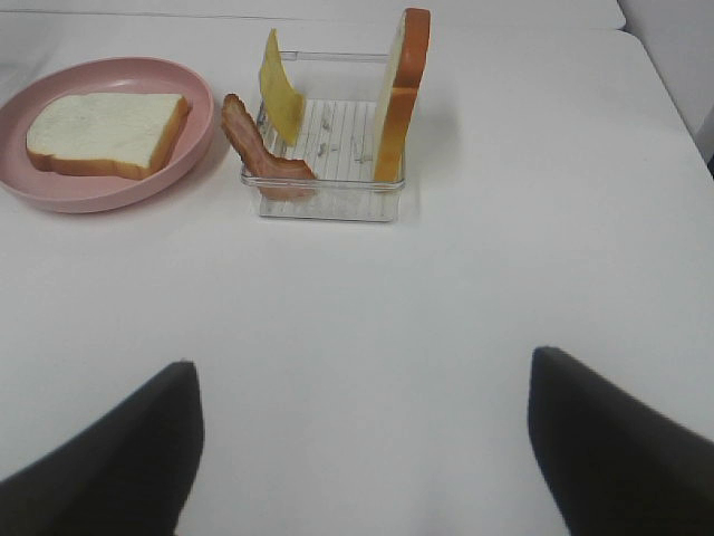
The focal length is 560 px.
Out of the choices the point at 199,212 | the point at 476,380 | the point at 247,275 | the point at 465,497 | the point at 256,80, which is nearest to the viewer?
the point at 465,497

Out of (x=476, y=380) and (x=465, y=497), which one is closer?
(x=465, y=497)

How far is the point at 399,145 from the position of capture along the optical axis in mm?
453

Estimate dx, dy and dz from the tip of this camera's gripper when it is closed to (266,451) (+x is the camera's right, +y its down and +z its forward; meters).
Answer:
(-0.057, 0.096, 0.229)

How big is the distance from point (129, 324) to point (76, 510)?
367 millimetres

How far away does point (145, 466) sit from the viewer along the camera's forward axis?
0.091 m

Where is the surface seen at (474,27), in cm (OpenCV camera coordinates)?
(14.3, -26.5, 67.8)

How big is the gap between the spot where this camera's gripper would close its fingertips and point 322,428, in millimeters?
254

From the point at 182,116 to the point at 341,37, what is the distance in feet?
0.755

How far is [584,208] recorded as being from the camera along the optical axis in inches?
18.98

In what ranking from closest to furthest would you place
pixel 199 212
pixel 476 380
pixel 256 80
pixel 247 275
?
1. pixel 476 380
2. pixel 247 275
3. pixel 199 212
4. pixel 256 80

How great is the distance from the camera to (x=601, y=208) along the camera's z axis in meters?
0.482

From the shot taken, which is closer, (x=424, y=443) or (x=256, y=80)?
(x=424, y=443)

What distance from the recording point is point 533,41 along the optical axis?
65.4cm

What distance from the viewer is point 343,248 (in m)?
0.456

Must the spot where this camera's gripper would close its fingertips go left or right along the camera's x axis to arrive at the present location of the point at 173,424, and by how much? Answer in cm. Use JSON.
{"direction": "left", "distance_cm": 3.3}

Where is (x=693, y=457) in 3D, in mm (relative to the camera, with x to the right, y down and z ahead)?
(45, 28, 76)

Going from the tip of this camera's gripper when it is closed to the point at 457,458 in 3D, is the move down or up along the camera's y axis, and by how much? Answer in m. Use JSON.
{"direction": "down", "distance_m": 0.099}

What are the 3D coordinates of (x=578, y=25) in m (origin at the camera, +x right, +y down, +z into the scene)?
(0.267, -0.267, 0.677)

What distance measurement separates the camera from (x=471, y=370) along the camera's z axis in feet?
1.260

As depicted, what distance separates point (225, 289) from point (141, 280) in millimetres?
67

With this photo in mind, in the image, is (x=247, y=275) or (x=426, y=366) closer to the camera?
(x=426, y=366)

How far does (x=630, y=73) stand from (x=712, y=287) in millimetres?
287

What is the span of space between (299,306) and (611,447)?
0.343 meters

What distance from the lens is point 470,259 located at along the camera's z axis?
0.447 metres

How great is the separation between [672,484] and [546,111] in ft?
1.801

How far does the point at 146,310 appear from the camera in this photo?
1.371ft
